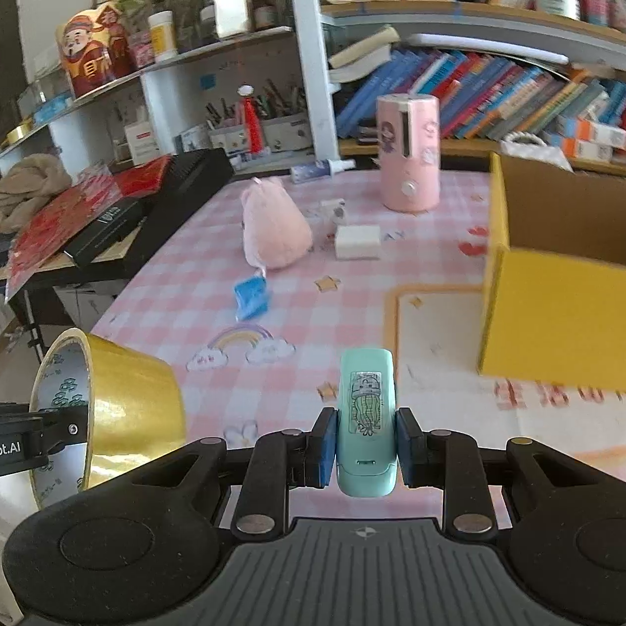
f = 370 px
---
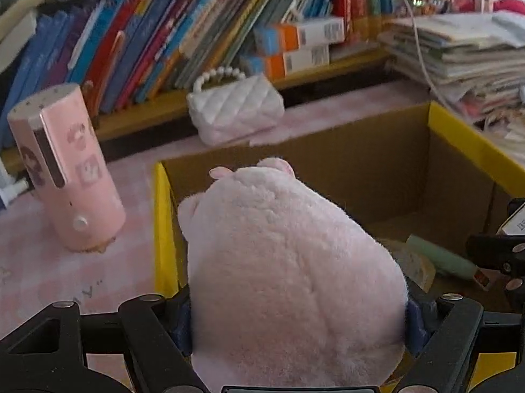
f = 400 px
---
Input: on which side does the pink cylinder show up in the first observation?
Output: right
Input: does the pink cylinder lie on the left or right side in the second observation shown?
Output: left
